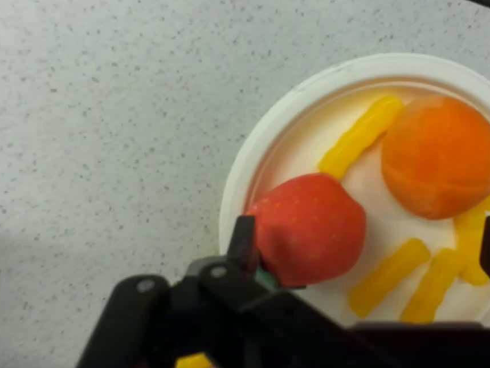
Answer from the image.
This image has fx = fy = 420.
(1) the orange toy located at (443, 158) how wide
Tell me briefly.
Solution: 5.2 centimetres or so.
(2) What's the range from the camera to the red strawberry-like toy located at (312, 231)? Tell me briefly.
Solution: The red strawberry-like toy located at (312, 231) sits about 17.8 centimetres away.
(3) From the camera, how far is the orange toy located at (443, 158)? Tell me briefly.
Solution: The orange toy located at (443, 158) sits about 17.8 centimetres away.
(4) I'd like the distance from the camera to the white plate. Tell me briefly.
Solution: The camera is 20.2 centimetres from the white plate.
